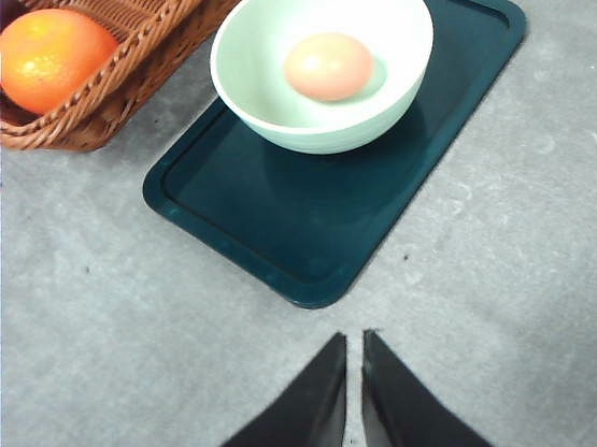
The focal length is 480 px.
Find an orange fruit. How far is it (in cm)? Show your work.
Pixel: (54, 48)
Edges: (6, 93), (83, 16)
Size in pixels = √((83 − 6)² + (93 − 16)²) = 109 px
Actual size ≈ 7.2 cm
Depth = focal length × actual size ÷ size in pixels = 480 × 7.2 ÷ 109 = 31.7 cm
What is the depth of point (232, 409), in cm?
26.9
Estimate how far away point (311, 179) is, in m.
0.322
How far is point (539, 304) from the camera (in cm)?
27.2
